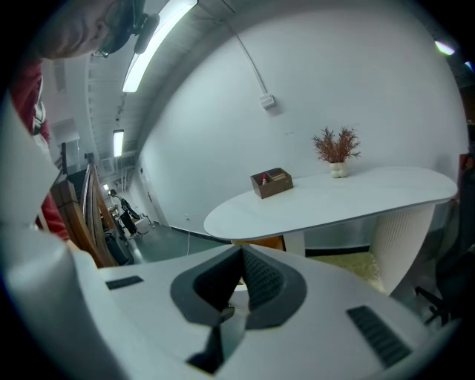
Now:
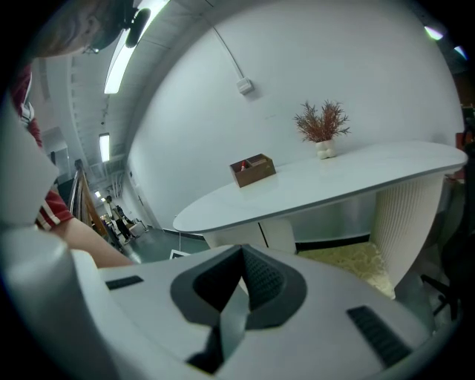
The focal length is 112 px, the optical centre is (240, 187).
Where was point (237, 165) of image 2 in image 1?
[258, 177]
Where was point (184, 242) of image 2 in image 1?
[192, 241]
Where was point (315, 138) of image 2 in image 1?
[330, 159]
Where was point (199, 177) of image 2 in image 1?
[215, 181]
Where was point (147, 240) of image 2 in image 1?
[152, 237]
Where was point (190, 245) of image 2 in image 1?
[197, 244]
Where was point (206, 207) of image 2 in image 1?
[234, 216]
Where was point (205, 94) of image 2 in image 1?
[227, 103]
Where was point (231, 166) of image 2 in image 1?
[253, 177]
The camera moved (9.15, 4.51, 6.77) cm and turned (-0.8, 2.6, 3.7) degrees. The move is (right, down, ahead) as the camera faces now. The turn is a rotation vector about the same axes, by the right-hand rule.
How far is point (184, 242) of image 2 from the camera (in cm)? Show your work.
In image 1: (192, 241)
Lens distortion: too large to triangulate
Estimated depth ≈ 171.4 cm
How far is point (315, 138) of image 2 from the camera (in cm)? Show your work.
In image 1: (330, 159)
Lens distortion: too large to triangulate
Estimated depth ≈ 45.5 cm
